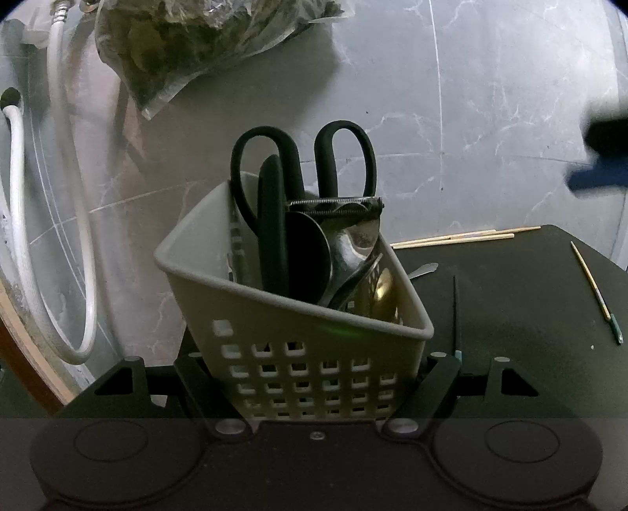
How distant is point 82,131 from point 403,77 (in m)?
0.449

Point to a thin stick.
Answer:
(597, 293)

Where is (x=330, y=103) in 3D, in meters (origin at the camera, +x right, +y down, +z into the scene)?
(0.016, -0.209, 0.330)

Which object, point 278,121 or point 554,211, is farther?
point 554,211

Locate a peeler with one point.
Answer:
(334, 206)

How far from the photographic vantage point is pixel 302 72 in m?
0.303

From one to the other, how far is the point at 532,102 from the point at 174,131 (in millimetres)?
573

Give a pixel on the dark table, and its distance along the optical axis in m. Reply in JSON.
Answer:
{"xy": [510, 314], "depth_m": 0.284}

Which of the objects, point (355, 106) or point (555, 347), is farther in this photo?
point (355, 106)

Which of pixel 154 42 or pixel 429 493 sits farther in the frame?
pixel 154 42

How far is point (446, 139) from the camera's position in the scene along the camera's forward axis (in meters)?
0.373

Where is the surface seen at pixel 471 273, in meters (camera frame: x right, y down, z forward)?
(0.210, 0.004, 0.364)

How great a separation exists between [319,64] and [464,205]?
12.04 inches

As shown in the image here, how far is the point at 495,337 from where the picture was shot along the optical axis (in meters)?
0.259

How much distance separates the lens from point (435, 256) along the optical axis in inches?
16.22

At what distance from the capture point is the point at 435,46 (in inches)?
11.84

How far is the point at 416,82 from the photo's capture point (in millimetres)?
327

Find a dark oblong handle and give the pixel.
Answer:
(271, 228)

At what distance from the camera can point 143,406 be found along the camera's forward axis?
0.061 m

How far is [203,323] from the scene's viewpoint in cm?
7.6

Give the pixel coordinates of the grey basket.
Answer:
(298, 353)

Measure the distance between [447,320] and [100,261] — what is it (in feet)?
1.617
